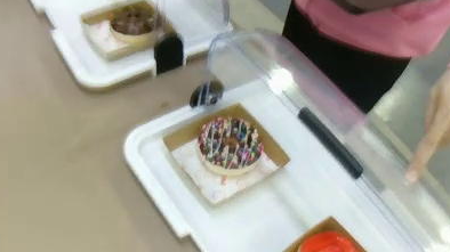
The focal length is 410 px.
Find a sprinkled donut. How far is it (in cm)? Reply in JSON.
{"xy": [228, 144], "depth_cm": 58.5}
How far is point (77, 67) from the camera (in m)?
0.628
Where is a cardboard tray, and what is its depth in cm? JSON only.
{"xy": [189, 132], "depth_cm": 60.2}
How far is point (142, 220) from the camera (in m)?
0.543
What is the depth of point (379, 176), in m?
0.405
